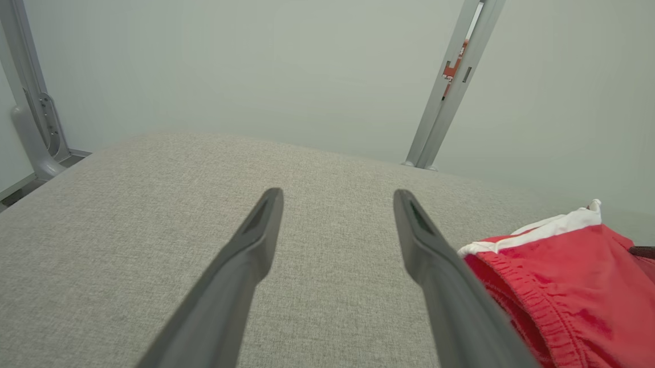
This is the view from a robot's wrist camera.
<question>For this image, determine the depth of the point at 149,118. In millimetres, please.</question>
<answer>Roughly 731 millimetres</answer>
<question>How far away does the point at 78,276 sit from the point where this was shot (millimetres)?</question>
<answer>Roughly 195 millimetres</answer>
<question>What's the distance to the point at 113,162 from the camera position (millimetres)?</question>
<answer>Roughly 325 millimetres</answer>
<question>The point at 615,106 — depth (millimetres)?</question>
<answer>Roughly 637 millimetres</answer>
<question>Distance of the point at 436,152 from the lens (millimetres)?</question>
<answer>Roughly 734 millimetres</answer>
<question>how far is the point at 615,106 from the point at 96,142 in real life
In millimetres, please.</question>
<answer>Roughly 1367 millimetres</answer>
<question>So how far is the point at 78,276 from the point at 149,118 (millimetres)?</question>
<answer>Roughly 656 millimetres</answer>
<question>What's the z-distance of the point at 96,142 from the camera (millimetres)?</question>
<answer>Roughly 778 millimetres</answer>
